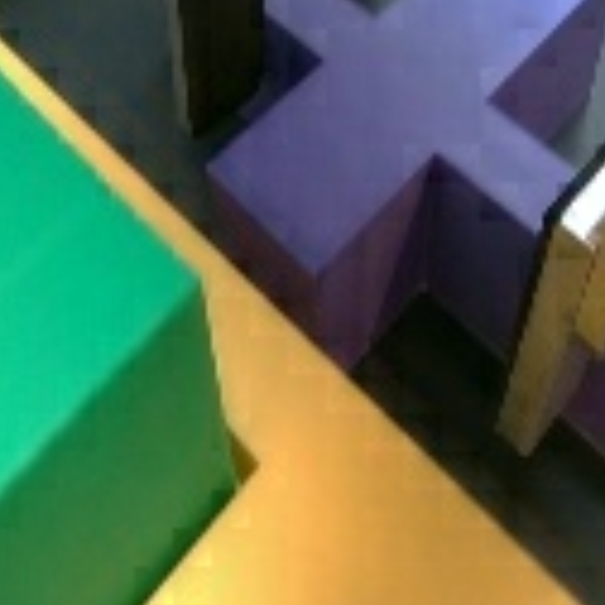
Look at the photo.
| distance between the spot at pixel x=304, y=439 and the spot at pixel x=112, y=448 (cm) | 2.9 |
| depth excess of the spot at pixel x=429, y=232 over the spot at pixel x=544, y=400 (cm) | 4.2 |
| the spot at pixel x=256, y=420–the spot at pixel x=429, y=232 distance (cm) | 7.9 |
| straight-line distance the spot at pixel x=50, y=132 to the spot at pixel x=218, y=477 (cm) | 3.2 |
